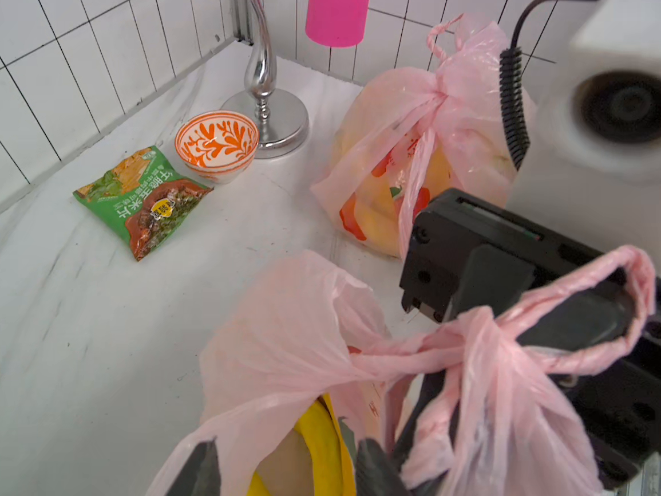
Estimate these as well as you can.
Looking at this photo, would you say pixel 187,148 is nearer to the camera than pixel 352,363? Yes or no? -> no
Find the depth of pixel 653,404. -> Close to 14.0 cm.
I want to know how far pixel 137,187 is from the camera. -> It's about 47.2 cm away.
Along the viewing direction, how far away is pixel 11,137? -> Close to 48.7 cm.
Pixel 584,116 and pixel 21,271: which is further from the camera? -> Pixel 21,271 is more distant.
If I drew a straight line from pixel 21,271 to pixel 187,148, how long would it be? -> The distance is about 25.0 cm.
